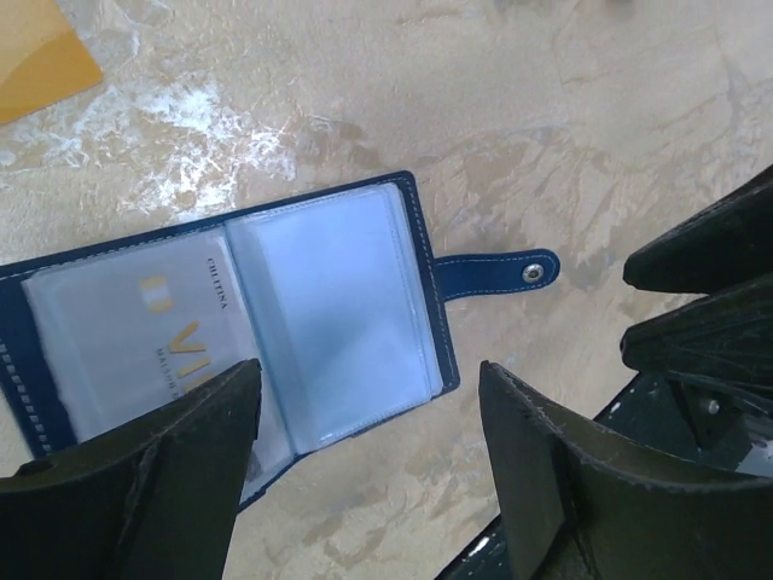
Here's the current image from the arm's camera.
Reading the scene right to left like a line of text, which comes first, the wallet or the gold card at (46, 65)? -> The wallet
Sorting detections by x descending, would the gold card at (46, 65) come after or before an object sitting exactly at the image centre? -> After
